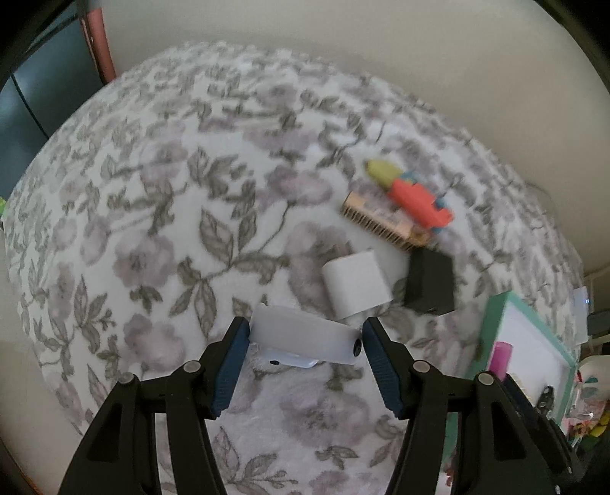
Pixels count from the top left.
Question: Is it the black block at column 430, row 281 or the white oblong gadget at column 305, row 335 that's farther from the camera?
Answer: the black block

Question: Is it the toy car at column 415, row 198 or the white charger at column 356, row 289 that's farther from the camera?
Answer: the toy car

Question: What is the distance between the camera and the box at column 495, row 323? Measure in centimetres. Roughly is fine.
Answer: approximately 17 cm

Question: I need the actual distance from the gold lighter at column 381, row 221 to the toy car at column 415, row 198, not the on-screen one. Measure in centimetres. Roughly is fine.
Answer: approximately 5 cm

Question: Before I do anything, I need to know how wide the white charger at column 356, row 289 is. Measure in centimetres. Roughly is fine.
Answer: approximately 4 cm

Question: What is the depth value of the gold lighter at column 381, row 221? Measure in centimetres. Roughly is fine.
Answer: approximately 19 cm

